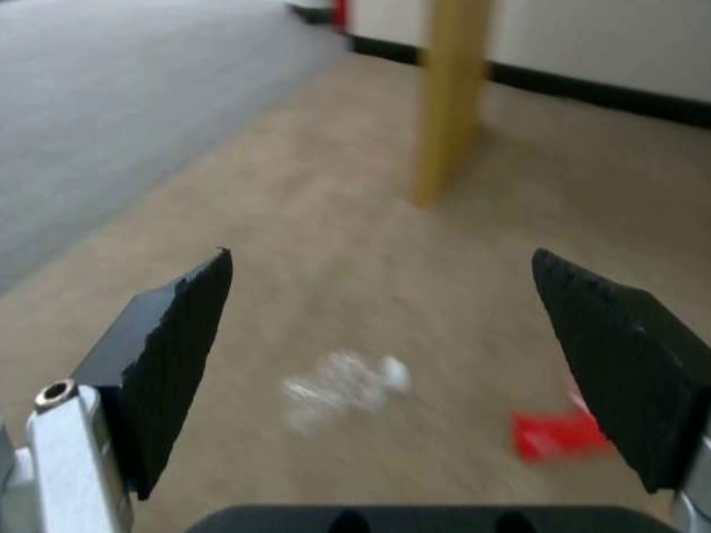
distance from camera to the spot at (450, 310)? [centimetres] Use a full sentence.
The camera sees the spot at (450, 310) at a depth of 58.5 centimetres.
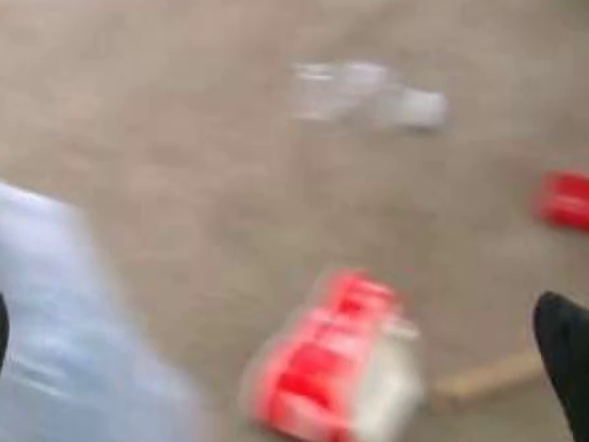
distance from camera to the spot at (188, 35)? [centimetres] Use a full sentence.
The camera sees the spot at (188, 35) at a depth of 91.8 centimetres.
